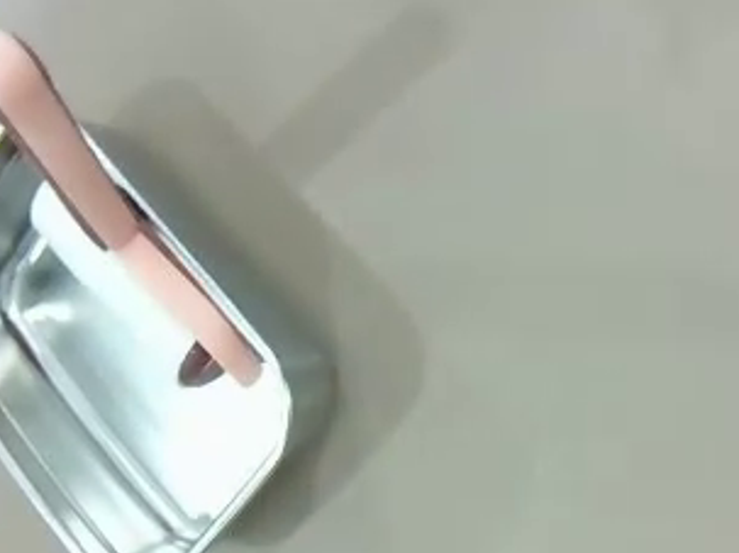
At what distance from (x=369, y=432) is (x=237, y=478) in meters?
0.066

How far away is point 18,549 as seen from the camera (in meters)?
0.427

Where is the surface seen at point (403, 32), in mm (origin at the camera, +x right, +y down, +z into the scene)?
(11, -95, 337)

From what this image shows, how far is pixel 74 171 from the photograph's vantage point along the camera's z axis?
0.262m

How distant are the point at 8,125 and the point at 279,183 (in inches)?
5.63

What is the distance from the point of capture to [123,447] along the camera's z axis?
0.389m

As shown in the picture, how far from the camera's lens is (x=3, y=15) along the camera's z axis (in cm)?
42.6

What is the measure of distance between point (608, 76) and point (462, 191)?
0.068 metres

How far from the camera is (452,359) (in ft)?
1.081

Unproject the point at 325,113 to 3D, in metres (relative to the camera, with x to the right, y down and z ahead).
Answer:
(-0.018, -0.065, 0.350)

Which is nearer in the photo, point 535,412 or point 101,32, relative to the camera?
point 535,412

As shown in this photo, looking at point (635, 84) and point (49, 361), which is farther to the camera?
point (49, 361)

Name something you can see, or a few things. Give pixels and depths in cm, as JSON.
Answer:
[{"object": "pan", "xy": [98, 390], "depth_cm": 39.6}]

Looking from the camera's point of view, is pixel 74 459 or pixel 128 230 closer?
pixel 128 230

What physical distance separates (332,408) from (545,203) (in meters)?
0.116

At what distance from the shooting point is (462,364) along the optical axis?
328 millimetres

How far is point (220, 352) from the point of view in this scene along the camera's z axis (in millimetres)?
313

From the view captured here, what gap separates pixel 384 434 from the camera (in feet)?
1.119
